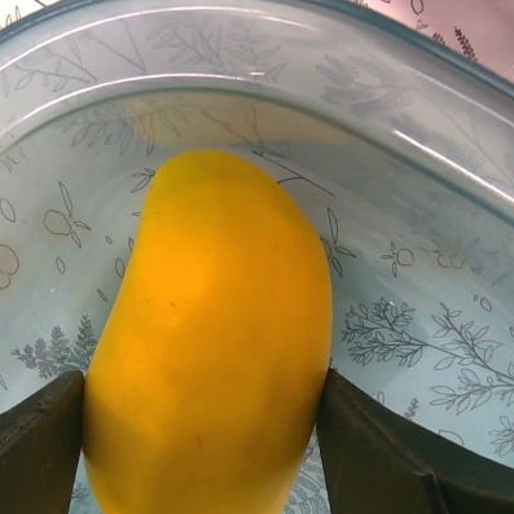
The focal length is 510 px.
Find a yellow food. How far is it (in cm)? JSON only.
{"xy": [207, 374], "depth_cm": 11.6}
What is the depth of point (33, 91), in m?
0.159
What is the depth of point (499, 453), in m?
0.177
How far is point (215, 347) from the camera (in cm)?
11.5
